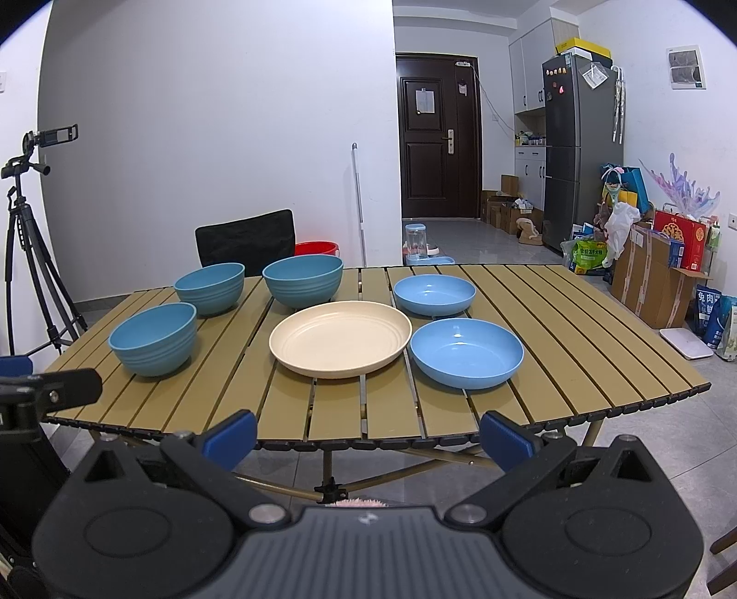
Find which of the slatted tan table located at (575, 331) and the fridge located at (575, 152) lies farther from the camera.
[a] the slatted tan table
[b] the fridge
[b]

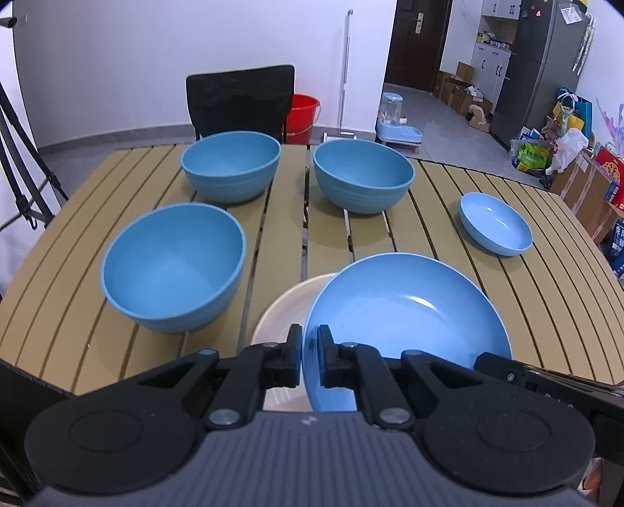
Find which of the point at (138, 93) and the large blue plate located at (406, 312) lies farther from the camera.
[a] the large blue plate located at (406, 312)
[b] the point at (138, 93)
[b]

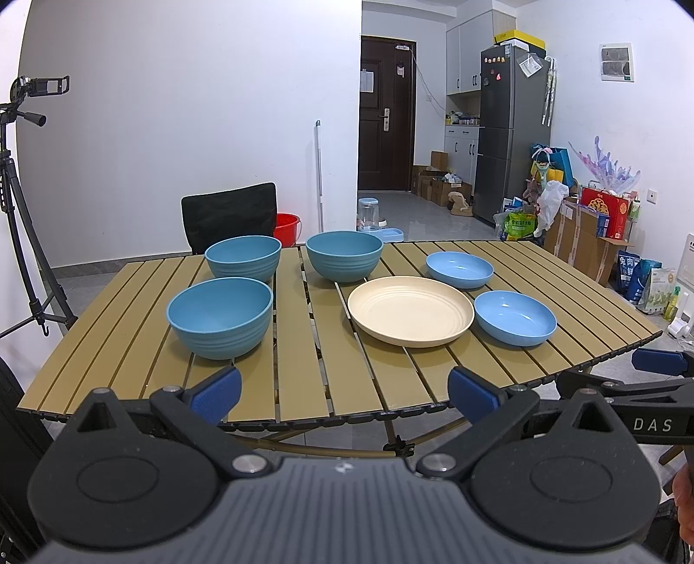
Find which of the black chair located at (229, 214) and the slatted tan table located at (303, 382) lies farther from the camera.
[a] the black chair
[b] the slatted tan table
[a]

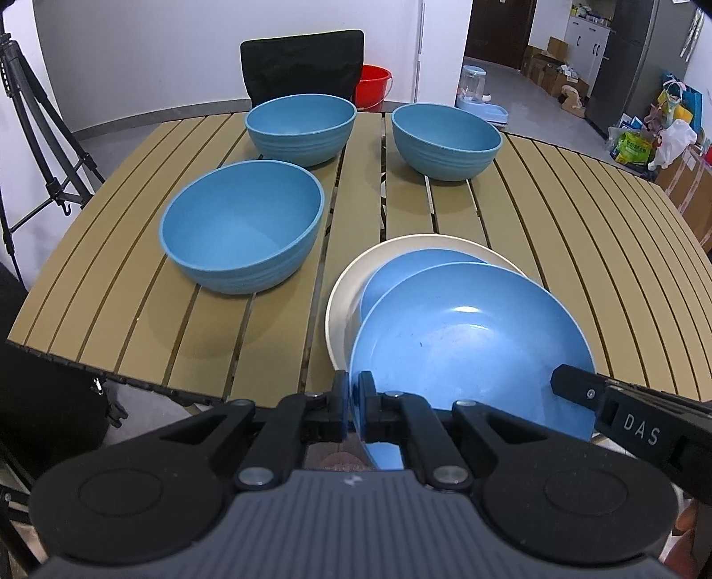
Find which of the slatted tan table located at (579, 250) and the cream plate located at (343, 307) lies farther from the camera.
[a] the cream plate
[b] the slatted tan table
[b]

